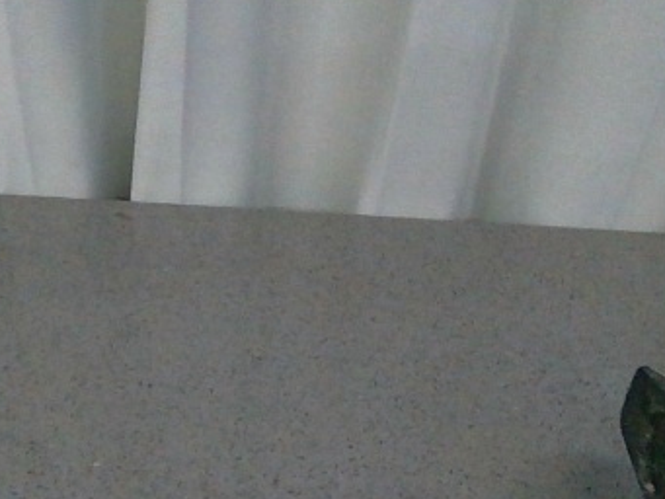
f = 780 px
Depth estimate for the surface at (324,57), please. (Unit: mm) Answer in a sentence.

The camera is 653 mm from the surface at (324,57).

Where along the depth axis is the surface at (283,342), counting from the camera (mm)? Tell me briefly.

553 mm from the camera.

Quick sanity check: the surface at (287,145) more than 900 mm out from the camera? (Y/N)

N

